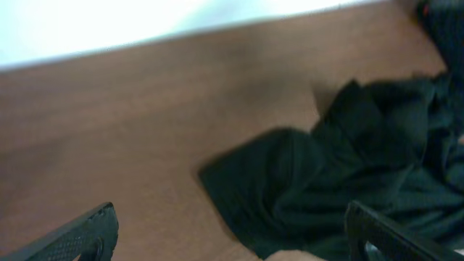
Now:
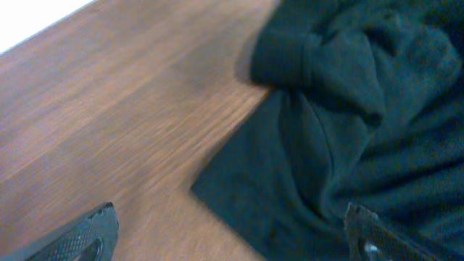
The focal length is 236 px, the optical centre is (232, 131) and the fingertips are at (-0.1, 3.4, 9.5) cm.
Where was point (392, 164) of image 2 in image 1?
[324, 199]
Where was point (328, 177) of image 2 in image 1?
[282, 195]
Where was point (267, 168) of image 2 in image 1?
[248, 178]
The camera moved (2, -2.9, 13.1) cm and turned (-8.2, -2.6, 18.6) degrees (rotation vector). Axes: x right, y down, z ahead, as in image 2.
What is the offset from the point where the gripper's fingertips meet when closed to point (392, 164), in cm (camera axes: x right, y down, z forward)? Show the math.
Same point in image 1: (324, 199)
Lens distortion: small
With the camera's turn undone = (324, 199) rotated by (8.2, 2.6, -18.6) degrees = (346, 131)
Parallax in x = 346 − 392 = -46 px
Pixels from centre = 346 − 232 = 114 px
Depth = (focal length × move right − pixels from centre × move ahead) / parallax = (236 × 2 − 114 × 13.1) / (-46) = (472 − 1493.4) / (-46) = -1021.4 / (-46) = 22.2 cm
Right of the camera = (x − centre x) × depth / focal length = (392 − 232) × 22.2 / 236 = 15.1 cm
Down from the camera = (y − centre y) × depth / focal length = (164 − 131) × 22.2 / 236 = 3.1 cm
From the fingertips = (right, down, depth) − fingertips = (15.1, 3.1, 22.2) − (-0.1, 3.4, 9.5) = (15.2, -0.3, 12.7) cm
If I closed now, would that point be between the fingertips? no
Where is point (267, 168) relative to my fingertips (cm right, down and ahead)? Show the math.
Same point in image 1: (248, 178)
Lens distortion: small
With the camera's turn undone = (248, 178) rotated by (8.2, 2.6, -18.6) degrees = (267, 135)
Parallax in y = 135 − 168 = -33 px
Pixels from centre = 135 − 131 = 4 px
Depth = (focal length × move down − pixels from centre × move ahead) / parallax = (236 × (-2.9) − 4 × 13.1) / (-33) = (-684.4 − 52.4) / (-33) = -736.8 / (-33) = 22.3 cm
Right of the camera = (x − centre x) × depth / focal length = (267 − 232) × 22.3 / 236 = 3.3 cm
Down from the camera = (y − centre y) × depth / focal length = (168 − 131) × 22.3 / 236 = 3.5 cm
From the fingertips = (right, down, depth) − fingertips = (3.3, 3.5, 22.3) − (-0.1, 3.4, 9.5) = (3.4, 0.1, 12.8) cm
If I closed now, would that point be between the fingertips? no
